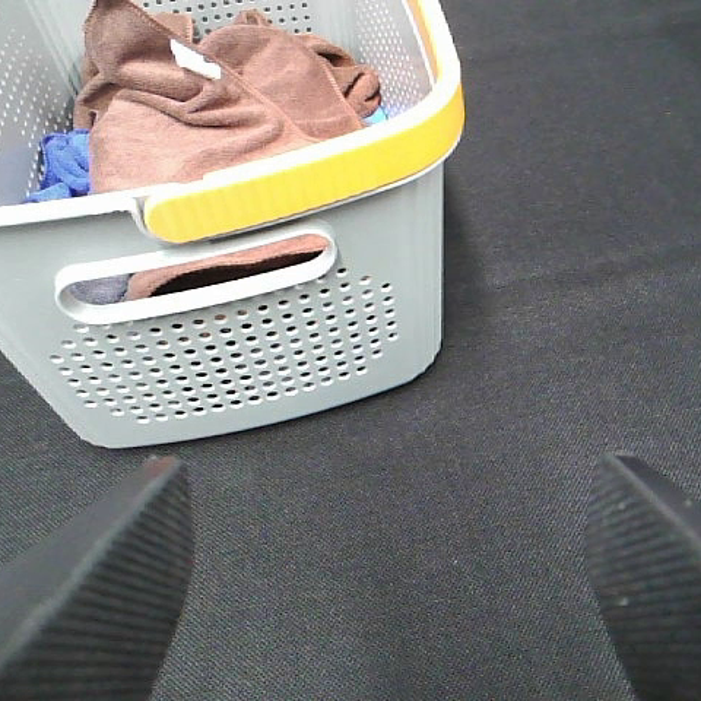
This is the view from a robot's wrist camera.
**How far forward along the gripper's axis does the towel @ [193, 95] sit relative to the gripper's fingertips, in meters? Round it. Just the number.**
0.41

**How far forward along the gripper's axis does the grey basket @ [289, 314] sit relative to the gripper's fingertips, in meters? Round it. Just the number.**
0.23

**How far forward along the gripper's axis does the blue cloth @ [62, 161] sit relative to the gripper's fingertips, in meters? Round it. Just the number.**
0.39

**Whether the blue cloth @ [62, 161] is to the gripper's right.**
No.

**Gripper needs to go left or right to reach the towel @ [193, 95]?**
left

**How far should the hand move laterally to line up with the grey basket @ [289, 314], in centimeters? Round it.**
left by 4

